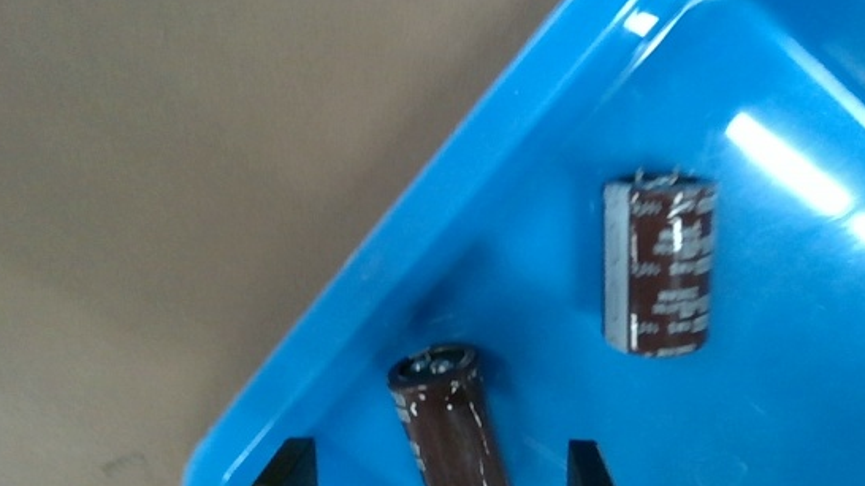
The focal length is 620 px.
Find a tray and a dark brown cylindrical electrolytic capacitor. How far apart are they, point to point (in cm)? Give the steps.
Tray: pixel (770, 38), depth ≈ 16.5 cm
Dark brown cylindrical electrolytic capacitor: pixel (436, 383), depth ≈ 17.7 cm
Difference across the image ≈ 13.2 cm
Depth difference = 17.7 - 16.5 = 1.2 cm
Total distance = √(difference across the image² + depth difference²) = √(13.2² + 1.2²) = 13.3 cm
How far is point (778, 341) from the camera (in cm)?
18.8
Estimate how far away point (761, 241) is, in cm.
18.0
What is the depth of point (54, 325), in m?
0.22
